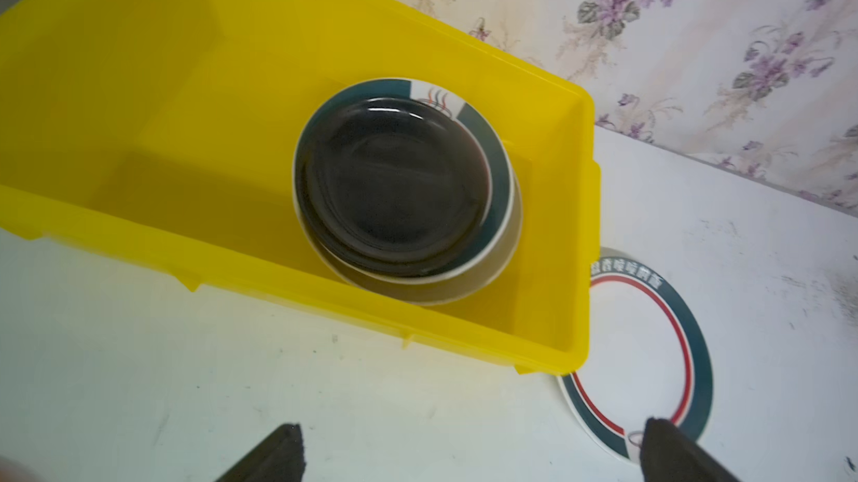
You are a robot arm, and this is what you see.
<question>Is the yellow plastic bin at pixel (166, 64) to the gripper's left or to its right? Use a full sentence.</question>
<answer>Horizontally, the yellow plastic bin at pixel (166, 64) is offset from the gripper to the left.</answer>
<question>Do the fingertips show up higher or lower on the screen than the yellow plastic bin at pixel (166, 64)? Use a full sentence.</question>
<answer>In the picture, the fingertips appear lower than the yellow plastic bin at pixel (166, 64).</answer>
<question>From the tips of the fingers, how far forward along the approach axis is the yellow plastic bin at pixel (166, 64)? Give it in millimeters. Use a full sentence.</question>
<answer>The approach depth from the fingertips to the yellow plastic bin at pixel (166, 64) is about 254 mm.</answer>
